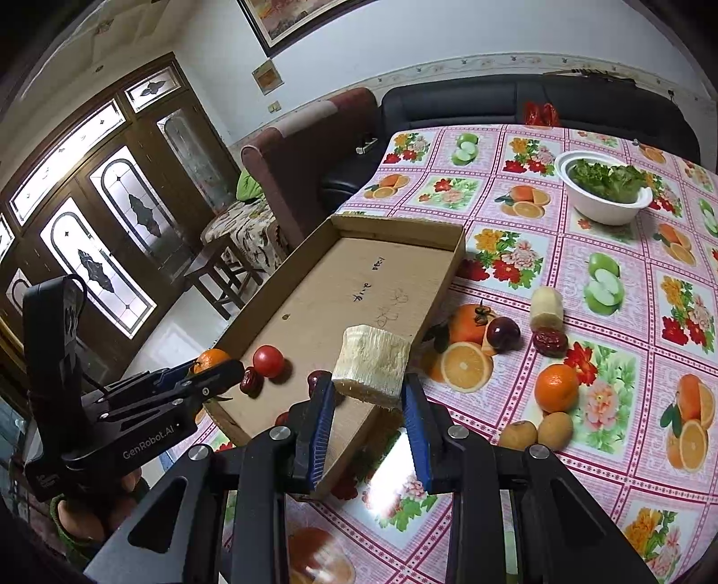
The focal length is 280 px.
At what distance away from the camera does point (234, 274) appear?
6.412 feet

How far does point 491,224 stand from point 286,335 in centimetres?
28.8

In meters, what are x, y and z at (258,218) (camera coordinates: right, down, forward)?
(-0.749, -0.633, 1.752)

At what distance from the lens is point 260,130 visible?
2242 mm

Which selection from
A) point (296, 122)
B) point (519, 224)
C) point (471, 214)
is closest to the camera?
point (519, 224)

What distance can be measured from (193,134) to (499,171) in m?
3.295

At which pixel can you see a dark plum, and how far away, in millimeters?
[503, 333], 205 millimeters

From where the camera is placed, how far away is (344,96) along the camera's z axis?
133.8 cm

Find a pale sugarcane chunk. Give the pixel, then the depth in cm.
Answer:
(370, 360), 11.4 cm

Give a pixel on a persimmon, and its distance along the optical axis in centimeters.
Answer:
(471, 317), 24.9 centimeters

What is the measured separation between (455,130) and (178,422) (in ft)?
1.927

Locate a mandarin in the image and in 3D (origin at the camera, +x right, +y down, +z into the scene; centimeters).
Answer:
(556, 388), at (13.0, 5.4, 15.1)

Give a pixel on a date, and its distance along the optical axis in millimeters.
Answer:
(550, 341), 186 millimeters

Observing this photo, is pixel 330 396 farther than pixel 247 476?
Yes

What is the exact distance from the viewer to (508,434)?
0.155m

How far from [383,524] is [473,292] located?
0.227 meters

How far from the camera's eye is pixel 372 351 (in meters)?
0.116

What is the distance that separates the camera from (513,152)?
0.369m

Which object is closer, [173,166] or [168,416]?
[168,416]

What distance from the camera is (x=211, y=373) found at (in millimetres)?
161

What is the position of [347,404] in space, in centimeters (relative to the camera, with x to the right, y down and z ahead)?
(-1.6, 8.3, 23.0)

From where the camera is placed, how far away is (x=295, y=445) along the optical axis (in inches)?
3.08
